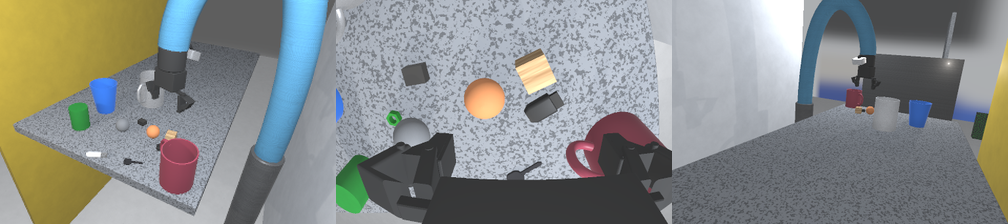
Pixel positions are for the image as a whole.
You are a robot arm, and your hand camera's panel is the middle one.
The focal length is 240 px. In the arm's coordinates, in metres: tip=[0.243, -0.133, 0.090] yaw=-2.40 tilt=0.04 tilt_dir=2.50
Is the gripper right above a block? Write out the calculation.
Block: at (415, 74)
Where the gripper would land: (520, 78)
Offset right in the picture ≈ -0.107 m
Offset up in the picture ≈ 0.008 m
Picture right, in the arm's axes = (cos(yaw), sin(yaw)) = (cos(-2.40), sin(-2.40)) = (-0.737, -0.675)
Picture up, in the arm's axes = (-sin(yaw), cos(yaw)) = (0.675, -0.737)
Move = offset right × picture right + offset up × picture up = -0.107 × (-0.737, -0.675) + 0.008 × (0.675, -0.737) = (0.084, 0.066) m
New position = tip + move = (0.243, -0.133) + (0.084, 0.066) = (0.327, -0.067) m
Length of the move = √(0.084² + 0.066²) = 0.107 m
Lined up (within 0.02 m)? 0.107 ≥ 0.02, so no
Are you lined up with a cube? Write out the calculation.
Cube: at (535, 71)
Where the gripper would land: (520, 78)
Offset right in the picture ≈ 0.011 m
Offset up in the picture ≈ 0.016 m
Picture right, in the arm's axes = (cos(yaw), sin(yaw)) = (cos(-2.40), sin(-2.40)) = (-0.737, -0.675)
Picture up, in the arm's axes = (-sin(yaw), cos(yaw)) = (0.675, -0.737)
Move = offset right × picture right + offset up × picture up = 0.011 × (-0.737, -0.675) + 0.016 × (0.675, -0.737) = (0.003, -0.019) m
New position = tip + move = (0.243, -0.133) + (0.003, -0.019) = (0.246, -0.152) m
Length of the move = √(0.003² + (-0.019)²) = 0.019 m
Lined up (within 0.02 m)? 0.019 < 0.02, so yes
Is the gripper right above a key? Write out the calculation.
Key: at (523, 172)
Where the gripper would land: (520, 78)
Offset right in the picture ≈ 0.007 m
Offset up in the picture ≈ -0.123 m
Picture right, in the arm's axes = (cos(yaw), sin(yaw)) = (cos(-2.40), sin(-2.40)) = (-0.737, -0.675)
Picture up, in the arm's axes = (-sin(yaw), cos(yaw)) = (0.675, -0.737)
Move = offset right × picture right + offset up × picture up = 0.007 × (-0.737, -0.675) + (-0.123) × (0.675, -0.737) = (-0.088, 0.086) m
New position = tip + move = (0.243, -0.133) + (-0.088, 0.086) = (0.155, -0.047) m
Length of the move = √((-0.088)² + 0.086²) = 0.123 m
Lined up (within 0.02 m)? 0.123 ≥ 0.02, so no
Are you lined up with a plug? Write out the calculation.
Plug: at (543, 106)
Where the gripper would land: (520, 78)
Offset right in the picture ≈ 0.023 m
Offset up in the picture ≈ -0.027 m
Picture right, in the arm's axes = (cos(yaw), sin(yaw)) = (cos(-2.40), sin(-2.40)) = (-0.737, -0.675)
Picture up, in the arm's axes = (-sin(yaw), cos(yaw)) = (0.675, -0.737)
Move = offset right × picture right + offset up × picture up = 0.023 × (-0.737, -0.675) + (-0.027) × (0.675, -0.737) = (-0.035, 0.004) m
New position = tip + move = (0.243, -0.133) + (-0.035, 0.004) = (0.208, -0.129) m
Length of the move = √((-0.035)² + 0.004²) = 0.035 m
Lined up (within 0.02 m)? 0.035 ≥ 0.02, so no
